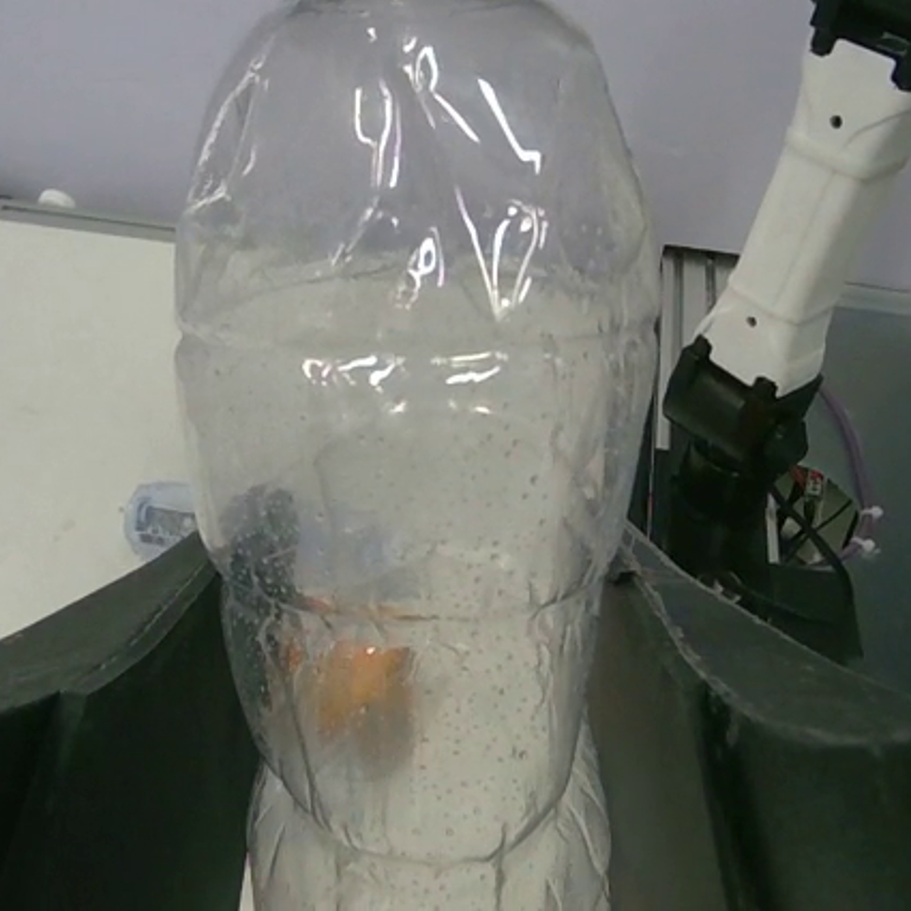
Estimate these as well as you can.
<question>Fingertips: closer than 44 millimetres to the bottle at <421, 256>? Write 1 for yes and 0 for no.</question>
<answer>0</answer>
